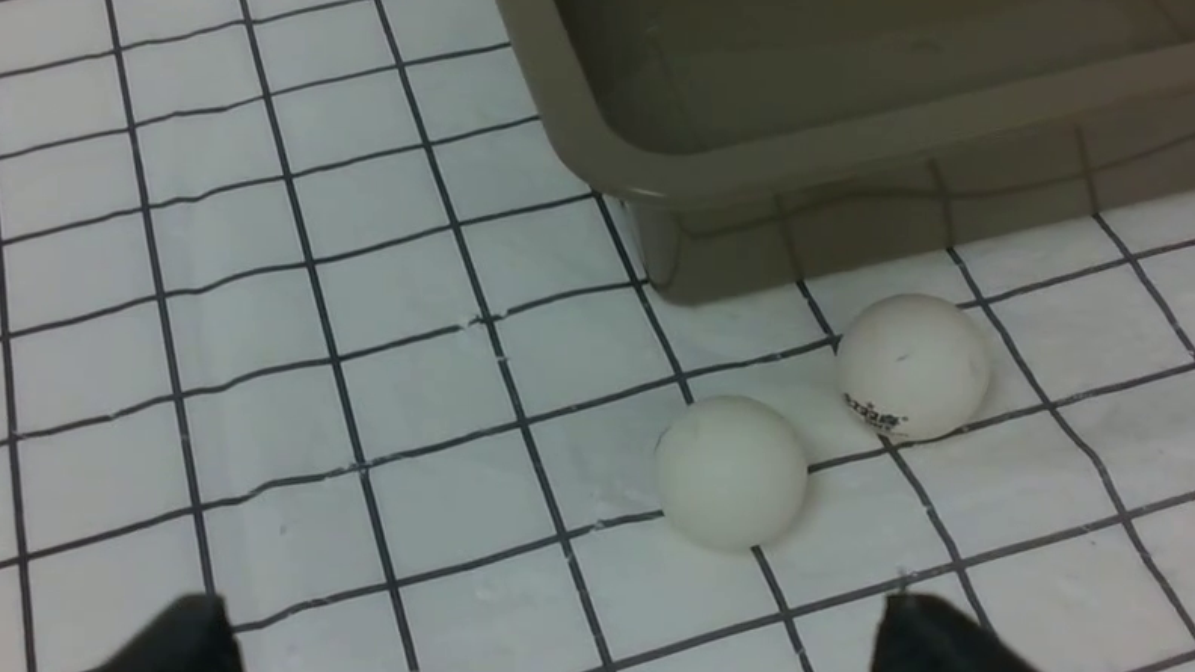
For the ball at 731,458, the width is 3.9 centimetres.
